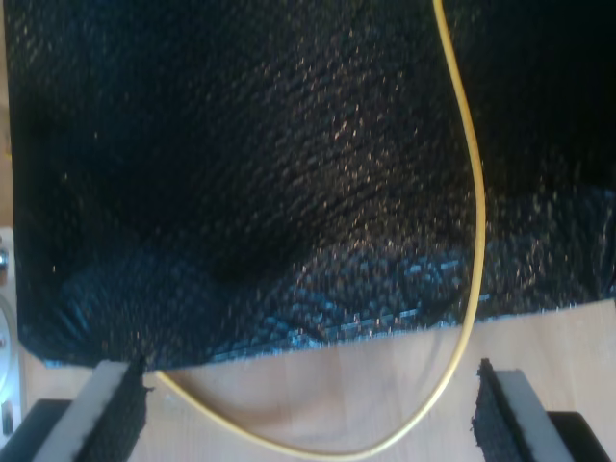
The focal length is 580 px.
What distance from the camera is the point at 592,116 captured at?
1.334 ft

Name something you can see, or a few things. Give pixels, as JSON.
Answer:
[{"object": "cable", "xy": [479, 192]}]

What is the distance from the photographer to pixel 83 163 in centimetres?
43.4

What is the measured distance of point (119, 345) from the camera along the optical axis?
0.425 metres

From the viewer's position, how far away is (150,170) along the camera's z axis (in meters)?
0.427

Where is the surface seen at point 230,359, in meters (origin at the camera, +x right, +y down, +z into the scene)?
(-0.061, 0.095, 0.426)

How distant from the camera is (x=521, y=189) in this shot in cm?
40.5

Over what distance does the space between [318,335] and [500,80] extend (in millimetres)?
221

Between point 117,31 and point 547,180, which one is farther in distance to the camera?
point 117,31

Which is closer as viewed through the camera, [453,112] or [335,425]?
[453,112]

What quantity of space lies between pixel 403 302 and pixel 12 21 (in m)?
0.361

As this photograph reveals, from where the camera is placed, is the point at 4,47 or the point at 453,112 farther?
the point at 4,47

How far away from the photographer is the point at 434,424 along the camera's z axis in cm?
44.9

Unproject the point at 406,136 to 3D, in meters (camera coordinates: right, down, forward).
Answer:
(0.064, -0.065, 0.414)

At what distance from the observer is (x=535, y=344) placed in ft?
1.457

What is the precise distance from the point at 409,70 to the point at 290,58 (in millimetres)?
86

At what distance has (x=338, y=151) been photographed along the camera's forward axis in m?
0.412

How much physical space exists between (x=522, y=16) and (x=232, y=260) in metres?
0.270
